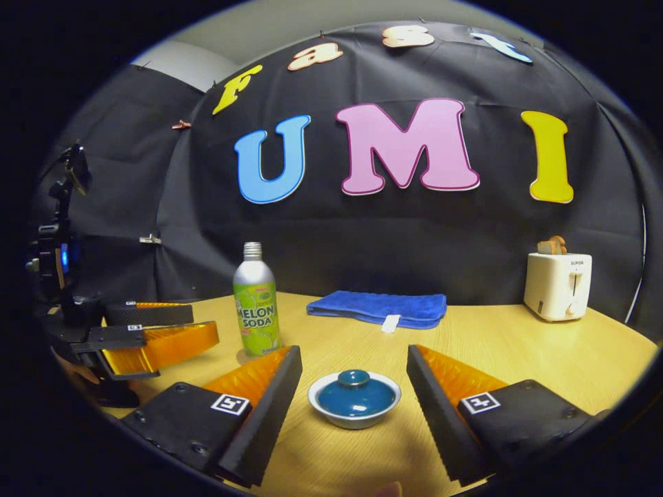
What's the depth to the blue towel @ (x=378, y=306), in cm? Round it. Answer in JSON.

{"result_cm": 56}

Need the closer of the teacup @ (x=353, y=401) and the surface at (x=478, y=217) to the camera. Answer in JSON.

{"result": "teacup @ (x=353, y=401)"}

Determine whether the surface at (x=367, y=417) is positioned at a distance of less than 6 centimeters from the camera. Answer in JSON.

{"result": false}

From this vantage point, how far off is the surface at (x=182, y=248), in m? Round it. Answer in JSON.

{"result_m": 0.90}

